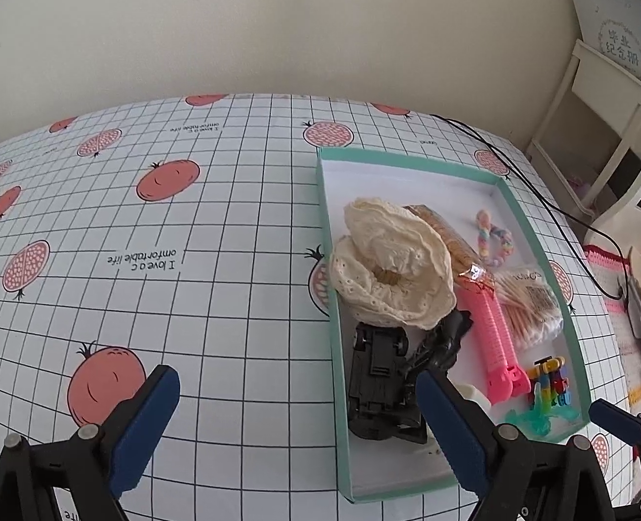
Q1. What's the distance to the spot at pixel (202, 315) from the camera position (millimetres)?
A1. 197

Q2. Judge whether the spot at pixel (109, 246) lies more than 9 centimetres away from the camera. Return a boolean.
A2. True

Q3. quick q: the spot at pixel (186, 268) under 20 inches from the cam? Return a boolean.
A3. True

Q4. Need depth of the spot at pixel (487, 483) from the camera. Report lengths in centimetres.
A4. 5.2

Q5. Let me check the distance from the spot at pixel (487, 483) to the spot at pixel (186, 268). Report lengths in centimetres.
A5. 22.7

